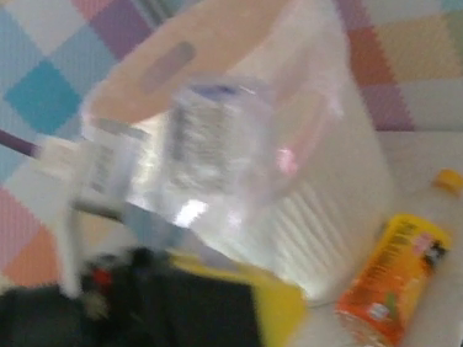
<question>Judging by the image, how wide do you think the orange-labelled bottle is in centimetres?</question>
<answer>5.9 centimetres.</answer>
<question>Give me the range from the camera to the cream bin. In centimetres, please.</question>
<answer>46.5 centimetres.</answer>
<question>Determine the distance from the cream bin near (340,206) to the orange-labelled bottle near (395,271). In centimetres, please.</question>
<answer>7.8 centimetres.</answer>
